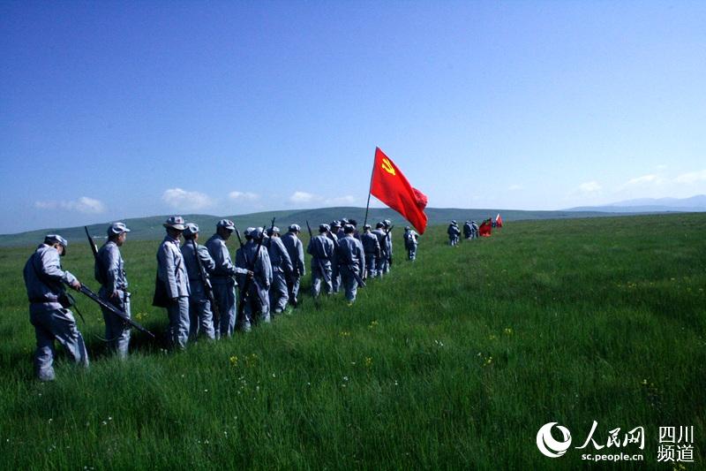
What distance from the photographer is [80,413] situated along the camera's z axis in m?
4.26

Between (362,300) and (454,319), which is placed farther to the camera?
(362,300)

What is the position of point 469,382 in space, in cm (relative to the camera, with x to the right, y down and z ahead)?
(127, 159, 447)

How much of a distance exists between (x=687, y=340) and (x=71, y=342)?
8450mm

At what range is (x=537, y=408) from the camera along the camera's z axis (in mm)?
3939

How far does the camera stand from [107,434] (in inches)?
150

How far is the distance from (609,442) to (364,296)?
24.0 ft

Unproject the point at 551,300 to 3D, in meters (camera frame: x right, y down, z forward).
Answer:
(4.22, 1.37, 8.75)

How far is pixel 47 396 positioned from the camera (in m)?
4.73

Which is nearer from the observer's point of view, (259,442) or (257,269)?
(259,442)

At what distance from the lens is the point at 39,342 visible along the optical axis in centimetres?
576

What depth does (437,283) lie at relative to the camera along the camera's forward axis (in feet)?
41.1

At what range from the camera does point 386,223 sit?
1683cm

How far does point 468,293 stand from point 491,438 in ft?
22.4

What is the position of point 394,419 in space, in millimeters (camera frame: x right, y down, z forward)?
(377, 1685, 3773)

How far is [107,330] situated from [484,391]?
5926mm

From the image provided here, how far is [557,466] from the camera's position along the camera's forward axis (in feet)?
10.1

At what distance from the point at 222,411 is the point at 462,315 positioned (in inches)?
191

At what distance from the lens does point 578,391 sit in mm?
4172

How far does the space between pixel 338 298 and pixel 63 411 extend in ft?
23.1

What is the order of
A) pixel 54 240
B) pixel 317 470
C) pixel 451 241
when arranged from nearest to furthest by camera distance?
pixel 317 470, pixel 54 240, pixel 451 241

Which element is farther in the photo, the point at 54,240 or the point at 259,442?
the point at 54,240

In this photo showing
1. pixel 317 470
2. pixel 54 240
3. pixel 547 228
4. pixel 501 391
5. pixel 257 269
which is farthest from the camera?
pixel 547 228
